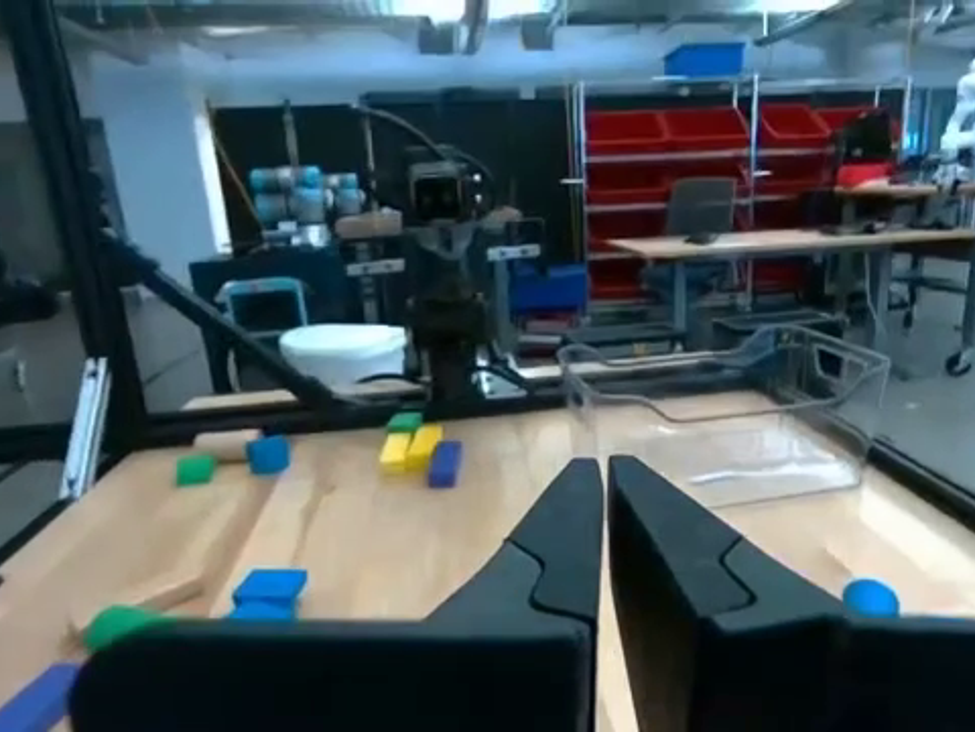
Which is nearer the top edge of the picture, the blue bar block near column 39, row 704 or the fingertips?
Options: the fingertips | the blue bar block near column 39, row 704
the fingertips
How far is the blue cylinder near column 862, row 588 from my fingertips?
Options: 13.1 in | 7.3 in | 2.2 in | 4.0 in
13.1 in
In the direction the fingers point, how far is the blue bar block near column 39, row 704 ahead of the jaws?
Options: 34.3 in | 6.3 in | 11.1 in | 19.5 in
6.3 in
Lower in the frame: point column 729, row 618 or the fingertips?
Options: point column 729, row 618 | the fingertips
point column 729, row 618
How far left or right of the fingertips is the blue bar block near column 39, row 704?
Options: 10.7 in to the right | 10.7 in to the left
10.7 in to the left
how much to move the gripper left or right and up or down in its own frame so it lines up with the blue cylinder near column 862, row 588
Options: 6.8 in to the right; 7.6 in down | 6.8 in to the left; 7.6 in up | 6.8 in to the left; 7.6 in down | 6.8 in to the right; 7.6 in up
6.8 in to the right; 7.6 in down
